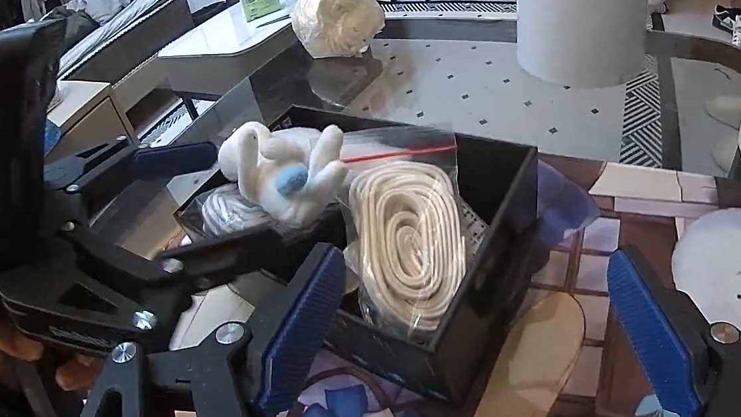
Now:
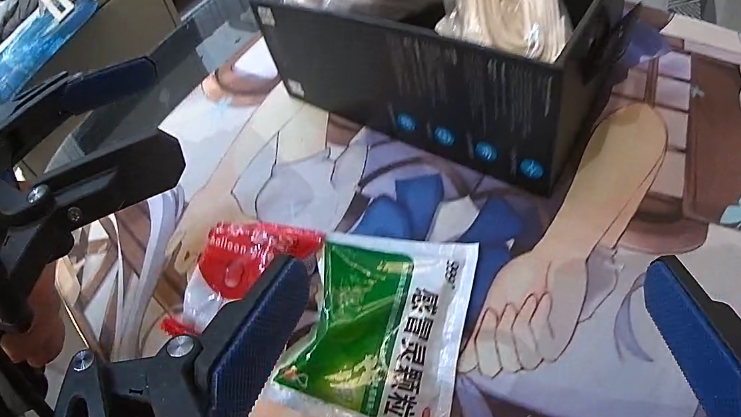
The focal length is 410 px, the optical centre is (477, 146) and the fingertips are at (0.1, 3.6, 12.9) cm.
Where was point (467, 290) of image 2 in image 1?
out of view
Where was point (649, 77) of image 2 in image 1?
[572, 256]
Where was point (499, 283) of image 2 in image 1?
out of view
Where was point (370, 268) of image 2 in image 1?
out of view
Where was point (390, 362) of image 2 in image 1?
out of view
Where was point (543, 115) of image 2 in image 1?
[431, 372]
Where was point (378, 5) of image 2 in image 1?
[285, 234]
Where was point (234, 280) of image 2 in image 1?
out of view
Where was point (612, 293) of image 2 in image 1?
out of view
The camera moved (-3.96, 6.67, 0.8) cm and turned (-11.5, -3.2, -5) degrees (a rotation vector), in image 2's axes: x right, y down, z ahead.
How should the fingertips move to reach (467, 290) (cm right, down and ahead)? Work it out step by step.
In image 1: out of view, so can't triangulate
Estimated depth: about 15.4 cm
Right of the camera: about -0.4 cm
Down from the camera: about 5.7 cm
From the fingertips = (right, down, depth) - fingertips = (-0.4, 5.7, 15.4) - (0.1, 3.6, 12.9) = (-0.5, 2.1, 2.5) cm
Between the fingers? no
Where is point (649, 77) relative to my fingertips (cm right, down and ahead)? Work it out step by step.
In image 1: (572, 256)
Lens distortion: too large to triangulate
Estimated depth: about 23.5 cm
Right of the camera: about 10.6 cm
Down from the camera: about -4.3 cm
From the fingertips = (right, down, depth) - fingertips = (10.6, -4.3, 23.5) - (0.1, 3.6, 12.9) = (10.5, -7.9, 10.6) cm
Between the fingers? no
